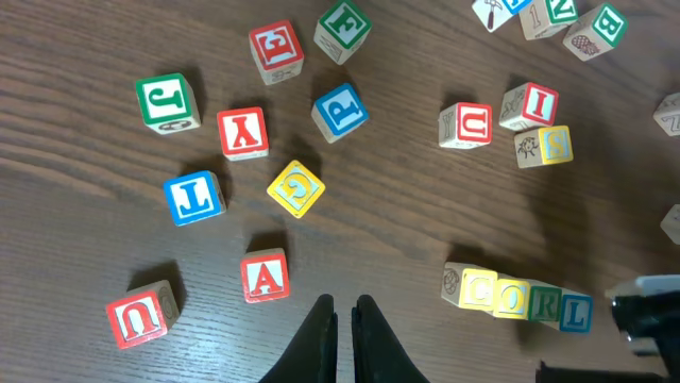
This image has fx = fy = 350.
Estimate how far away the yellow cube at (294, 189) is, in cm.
24.4
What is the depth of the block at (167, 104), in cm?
22.7
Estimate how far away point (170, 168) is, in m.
0.251
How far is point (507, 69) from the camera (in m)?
0.308
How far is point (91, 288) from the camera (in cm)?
23.9
